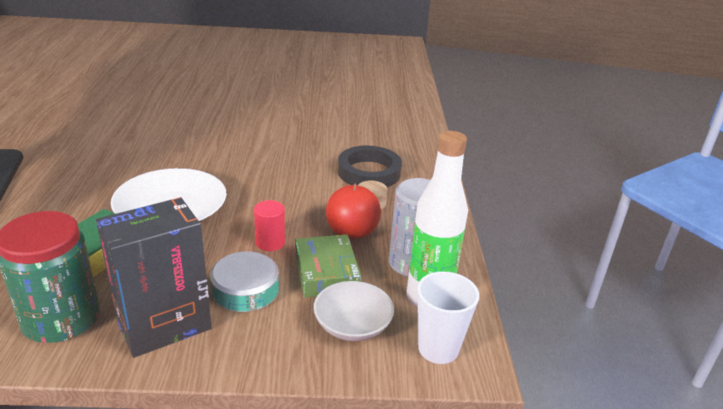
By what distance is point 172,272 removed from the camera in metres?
0.675

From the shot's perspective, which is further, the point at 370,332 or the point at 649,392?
the point at 649,392

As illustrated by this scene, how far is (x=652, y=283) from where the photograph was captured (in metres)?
2.160

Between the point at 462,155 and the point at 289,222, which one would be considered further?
the point at 289,222

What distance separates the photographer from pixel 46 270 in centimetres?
65.8

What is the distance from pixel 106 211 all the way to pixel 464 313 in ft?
1.692

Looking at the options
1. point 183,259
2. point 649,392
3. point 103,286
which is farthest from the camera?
point 649,392

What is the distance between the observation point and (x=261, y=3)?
5.426 feet

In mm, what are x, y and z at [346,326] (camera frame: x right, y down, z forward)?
(-18, 148, 759)

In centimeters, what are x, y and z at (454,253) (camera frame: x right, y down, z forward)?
(11.1, 5.9, 75.4)

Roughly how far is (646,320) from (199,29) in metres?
1.609

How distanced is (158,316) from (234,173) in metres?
0.399

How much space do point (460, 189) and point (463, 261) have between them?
193mm

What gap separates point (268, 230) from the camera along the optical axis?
0.860 m

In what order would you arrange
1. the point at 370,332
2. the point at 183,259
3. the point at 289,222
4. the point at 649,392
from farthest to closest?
the point at 649,392 → the point at 289,222 → the point at 370,332 → the point at 183,259

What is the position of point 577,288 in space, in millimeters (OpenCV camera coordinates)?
(728, 283, 2115)

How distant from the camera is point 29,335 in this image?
0.707 m

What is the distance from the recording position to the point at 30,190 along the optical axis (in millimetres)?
975

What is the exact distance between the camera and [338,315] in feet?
2.539

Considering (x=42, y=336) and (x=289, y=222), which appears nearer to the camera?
(x=42, y=336)

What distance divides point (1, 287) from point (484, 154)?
7.707 feet

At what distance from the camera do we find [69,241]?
670 millimetres

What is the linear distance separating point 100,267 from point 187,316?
0.590 ft
